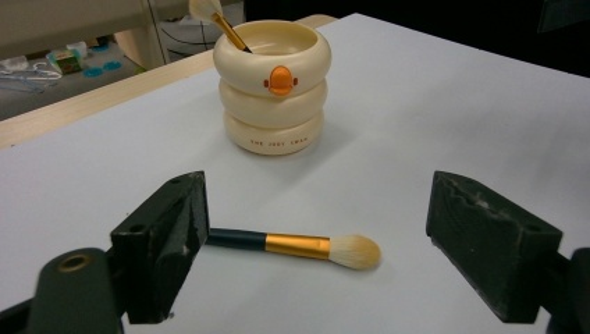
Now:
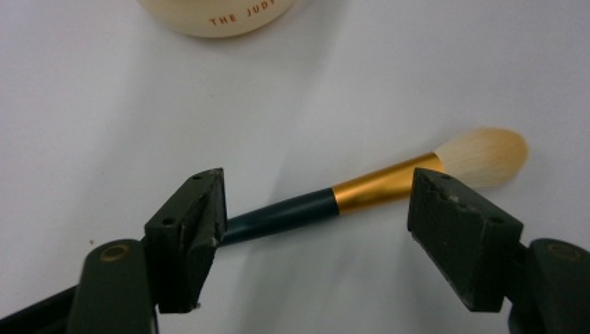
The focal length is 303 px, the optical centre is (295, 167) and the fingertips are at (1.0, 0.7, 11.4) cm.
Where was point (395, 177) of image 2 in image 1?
[303, 240]
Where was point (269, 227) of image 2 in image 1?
[223, 239]
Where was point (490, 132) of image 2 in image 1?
[359, 236]
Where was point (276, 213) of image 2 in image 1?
[231, 233]
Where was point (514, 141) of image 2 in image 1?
[372, 245]
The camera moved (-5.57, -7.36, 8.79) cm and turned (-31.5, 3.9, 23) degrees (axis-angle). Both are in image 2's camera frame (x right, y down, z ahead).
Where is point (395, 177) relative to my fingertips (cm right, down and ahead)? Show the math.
Match in image 1: (303, 240)
Lens distortion: small
With the camera's turn undone = (303, 240) rotated by (31.5, -3.9, -23) degrees = (276, 68)
Parallax in x = 276 - 395 = -119 px
Pixels from centre = 276 - 295 = -19 px
Depth = (focal length · move right - pixels from centre · move ahead) / parallax = (303 · (-5.57) - (-19) · 8.79) / (-119) = (-1687.71 - (-167.01)) / (-119) = -1520.7 / (-119) = 12.8 cm
Right of the camera = (x - centre x) · depth / focal length = (395 - 295) · 12.8 / 303 = 4.2 cm
Down from the camera = (y - centre y) · depth / focal length = (177 - 167) · 12.8 / 303 = 0.4 cm
Offset = (right, down, depth) - fingertips = (4.2, 0.4, 12.8) - (1.0, 0.7, 11.4) = (3.2, -0.3, 1.4) cm
Between the fingers? maybe
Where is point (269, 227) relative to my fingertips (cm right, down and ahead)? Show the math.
Match in image 1: (223, 239)
Lens distortion: small
With the camera's turn undone = (223, 239) rotated by (31.5, -3.9, -23) degrees = (202, 100)
Parallax in y = 100 - 227 = -127 px
Pixels from centre = 100 - 167 = -67 px
Depth = (focal length · move down - pixels from centre · move ahead) / parallax = (303 · (-7.36) - (-67) · 8.79) / (-127) = (-2230.08 - (-588.93)) / (-127) = -1641.15 / (-127) = 12.9 cm
Right of the camera = (x - centre x) · depth / focal length = (269 - 295) · 12.9 / 303 = -1.1 cm
Down from the camera = (y - centre y) · depth / focal length = (227 - 167) · 12.9 / 303 = 2.6 cm
Offset = (right, down, depth) - fingertips = (-1.1, 2.6, 12.9) - (1.0, 0.7, 11.4) = (-2.1, 1.9, 1.5) cm
Between the fingers? no
